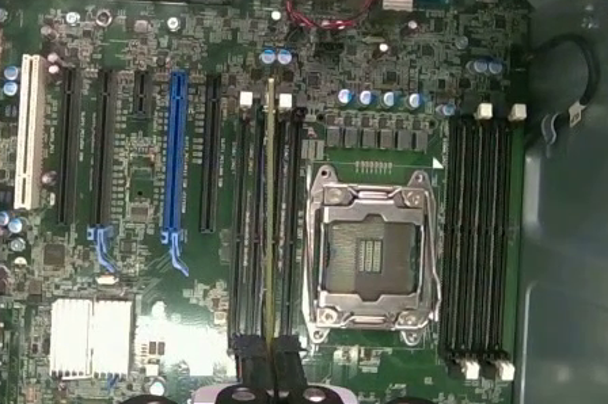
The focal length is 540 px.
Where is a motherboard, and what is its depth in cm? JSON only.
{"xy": [159, 140], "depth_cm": 31.0}
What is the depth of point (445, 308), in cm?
31.1
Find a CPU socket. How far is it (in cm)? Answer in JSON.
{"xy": [371, 277], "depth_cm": 31.0}
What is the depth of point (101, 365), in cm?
30.0
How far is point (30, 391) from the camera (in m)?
0.305
